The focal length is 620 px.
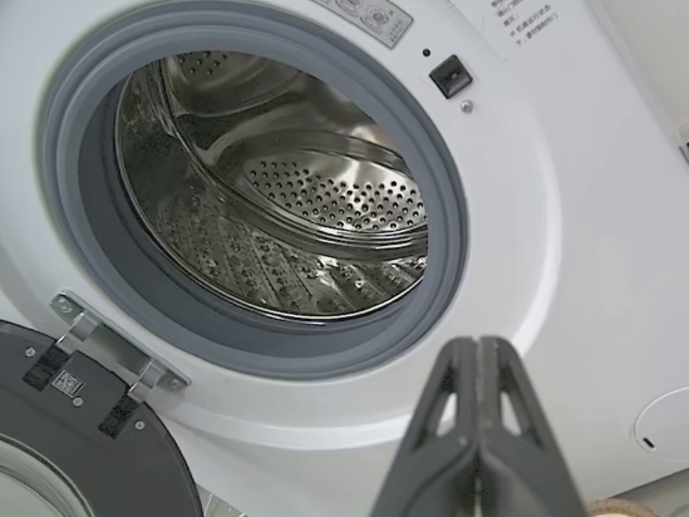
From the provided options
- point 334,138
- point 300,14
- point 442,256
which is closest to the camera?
point 300,14

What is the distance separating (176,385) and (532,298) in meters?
0.373

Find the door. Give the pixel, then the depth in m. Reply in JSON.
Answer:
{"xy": [160, 479], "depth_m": 0.607}

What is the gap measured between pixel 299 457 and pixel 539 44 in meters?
0.478

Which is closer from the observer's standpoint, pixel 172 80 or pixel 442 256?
pixel 442 256

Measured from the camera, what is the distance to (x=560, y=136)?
0.410 metres

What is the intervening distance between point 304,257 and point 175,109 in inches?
10.18

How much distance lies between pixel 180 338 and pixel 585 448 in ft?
1.355

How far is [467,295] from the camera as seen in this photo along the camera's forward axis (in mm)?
526

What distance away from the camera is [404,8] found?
41.2cm

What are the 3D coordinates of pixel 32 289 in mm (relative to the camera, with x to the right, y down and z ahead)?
(-283, 31, 630)

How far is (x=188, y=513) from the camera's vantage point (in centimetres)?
61.1

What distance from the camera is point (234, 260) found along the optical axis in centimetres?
90.3

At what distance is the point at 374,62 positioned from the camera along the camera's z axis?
44.2 centimetres

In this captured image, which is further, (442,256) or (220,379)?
(220,379)

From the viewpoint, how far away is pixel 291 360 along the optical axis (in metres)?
0.629

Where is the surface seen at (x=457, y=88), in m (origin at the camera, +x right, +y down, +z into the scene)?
(0.076, -0.115, 0.429)

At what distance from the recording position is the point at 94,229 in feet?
1.920
